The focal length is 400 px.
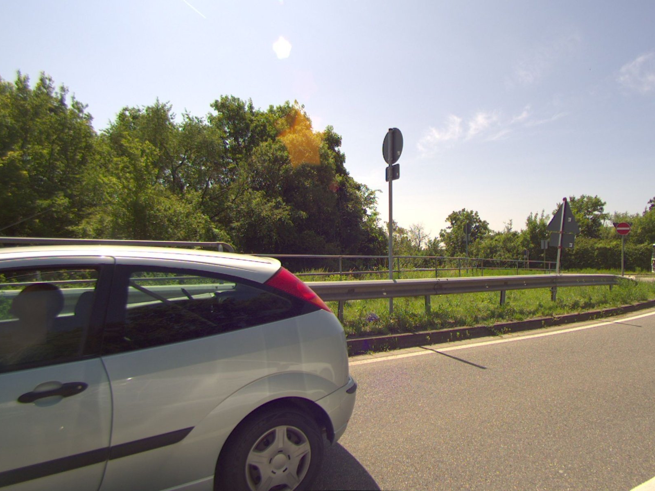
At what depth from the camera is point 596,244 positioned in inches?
1811

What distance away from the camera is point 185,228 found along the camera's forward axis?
56.8ft

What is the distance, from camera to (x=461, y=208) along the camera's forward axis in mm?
66915

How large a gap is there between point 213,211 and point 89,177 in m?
5.57

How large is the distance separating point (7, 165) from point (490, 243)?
5281cm

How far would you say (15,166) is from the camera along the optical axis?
1719 centimetres

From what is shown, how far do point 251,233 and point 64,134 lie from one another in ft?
33.1

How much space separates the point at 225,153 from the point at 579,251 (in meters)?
43.7

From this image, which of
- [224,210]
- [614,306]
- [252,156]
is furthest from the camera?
[252,156]

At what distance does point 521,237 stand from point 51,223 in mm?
50353

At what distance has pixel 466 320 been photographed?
7079 millimetres

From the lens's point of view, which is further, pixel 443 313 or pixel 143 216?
pixel 143 216

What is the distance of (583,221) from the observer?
174ft

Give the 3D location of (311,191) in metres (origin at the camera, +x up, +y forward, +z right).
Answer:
(2.84, 22.25, -0.87)

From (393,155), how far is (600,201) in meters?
60.4

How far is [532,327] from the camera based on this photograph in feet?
24.1

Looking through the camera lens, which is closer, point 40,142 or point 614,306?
point 614,306

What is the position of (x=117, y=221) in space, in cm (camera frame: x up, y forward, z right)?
(78, 1447, -725)

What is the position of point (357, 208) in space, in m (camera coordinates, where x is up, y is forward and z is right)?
(2.74, 30.64, 2.29)

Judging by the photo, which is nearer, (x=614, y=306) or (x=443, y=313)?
(x=443, y=313)

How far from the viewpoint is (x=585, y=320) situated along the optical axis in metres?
8.12

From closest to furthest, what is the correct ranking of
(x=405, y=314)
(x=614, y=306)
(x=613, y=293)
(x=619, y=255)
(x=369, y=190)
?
(x=405, y=314) < (x=614, y=306) < (x=613, y=293) < (x=369, y=190) < (x=619, y=255)

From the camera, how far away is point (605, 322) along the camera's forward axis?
7874mm
